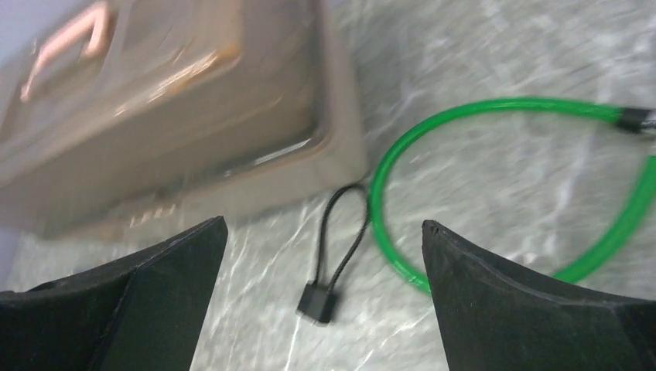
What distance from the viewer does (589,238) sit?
0.252 metres

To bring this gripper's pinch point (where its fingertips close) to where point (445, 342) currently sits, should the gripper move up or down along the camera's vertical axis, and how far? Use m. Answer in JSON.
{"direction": "down", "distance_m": 0.037}

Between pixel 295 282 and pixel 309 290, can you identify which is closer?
pixel 309 290

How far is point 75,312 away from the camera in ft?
0.210

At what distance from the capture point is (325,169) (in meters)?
0.322

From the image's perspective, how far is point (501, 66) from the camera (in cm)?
32.9

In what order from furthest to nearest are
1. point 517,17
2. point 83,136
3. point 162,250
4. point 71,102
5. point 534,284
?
point 517,17 > point 71,102 > point 83,136 > point 162,250 > point 534,284

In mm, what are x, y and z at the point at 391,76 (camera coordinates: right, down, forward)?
(67, -124, 387)

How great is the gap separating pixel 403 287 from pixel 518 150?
16.0cm

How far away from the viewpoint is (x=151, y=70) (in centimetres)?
23.1

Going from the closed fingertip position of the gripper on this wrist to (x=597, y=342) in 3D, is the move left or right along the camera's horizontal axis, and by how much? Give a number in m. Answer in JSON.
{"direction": "right", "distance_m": 0.047}

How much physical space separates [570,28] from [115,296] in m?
0.396

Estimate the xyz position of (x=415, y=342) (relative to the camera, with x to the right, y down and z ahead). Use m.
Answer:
(0.069, 0.135, 0.285)

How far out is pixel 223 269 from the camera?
0.411 m

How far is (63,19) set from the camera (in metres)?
0.336

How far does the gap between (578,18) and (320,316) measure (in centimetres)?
36.7

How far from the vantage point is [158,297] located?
9.4 cm

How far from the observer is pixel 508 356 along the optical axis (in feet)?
0.242

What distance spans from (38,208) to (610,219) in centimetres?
51.6

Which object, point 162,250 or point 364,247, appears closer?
point 162,250

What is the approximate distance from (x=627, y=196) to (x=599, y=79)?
106 mm

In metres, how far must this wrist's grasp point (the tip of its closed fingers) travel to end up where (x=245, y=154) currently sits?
0.165

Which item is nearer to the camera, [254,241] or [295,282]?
[295,282]

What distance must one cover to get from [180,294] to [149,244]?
403 mm

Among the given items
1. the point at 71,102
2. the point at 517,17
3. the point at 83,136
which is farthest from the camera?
the point at 517,17

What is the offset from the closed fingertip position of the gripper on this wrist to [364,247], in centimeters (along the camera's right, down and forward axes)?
(3.6, 4.5, 18.6)

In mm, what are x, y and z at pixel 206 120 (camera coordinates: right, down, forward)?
(-95, -47, 249)
